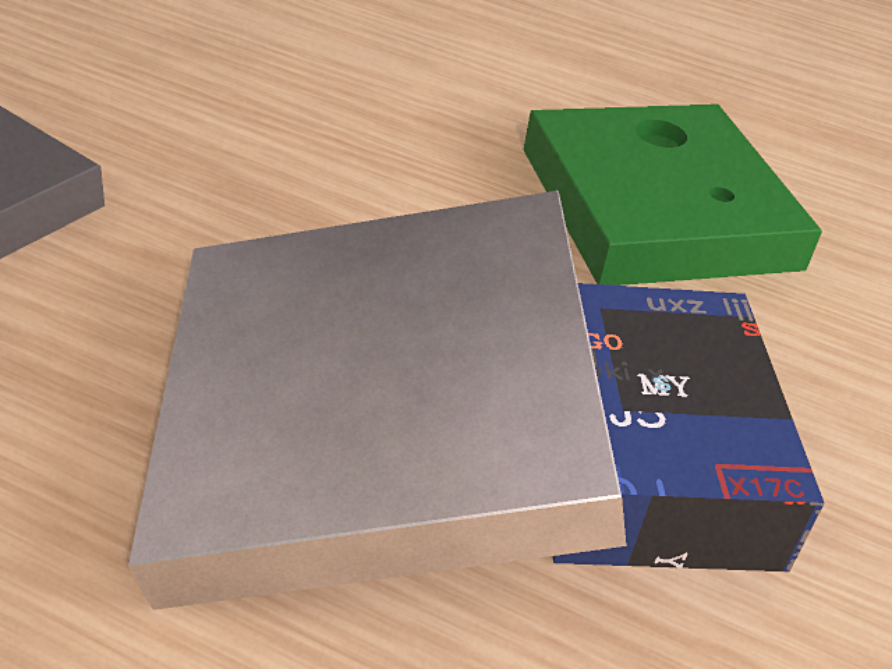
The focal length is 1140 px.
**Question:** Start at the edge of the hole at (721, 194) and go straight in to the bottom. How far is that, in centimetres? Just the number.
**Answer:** 0.3

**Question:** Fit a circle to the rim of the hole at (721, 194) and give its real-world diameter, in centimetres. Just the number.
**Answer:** 0.9

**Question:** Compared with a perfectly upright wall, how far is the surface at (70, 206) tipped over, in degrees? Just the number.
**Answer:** 0

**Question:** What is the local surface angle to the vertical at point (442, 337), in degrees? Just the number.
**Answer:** 74

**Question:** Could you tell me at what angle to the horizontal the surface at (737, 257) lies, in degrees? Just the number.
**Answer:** 90

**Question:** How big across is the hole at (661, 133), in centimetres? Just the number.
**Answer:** 1.9

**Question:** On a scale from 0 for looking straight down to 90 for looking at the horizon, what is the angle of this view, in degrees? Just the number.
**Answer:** 49

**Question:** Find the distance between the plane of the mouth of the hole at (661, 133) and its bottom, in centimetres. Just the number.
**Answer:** 0.6

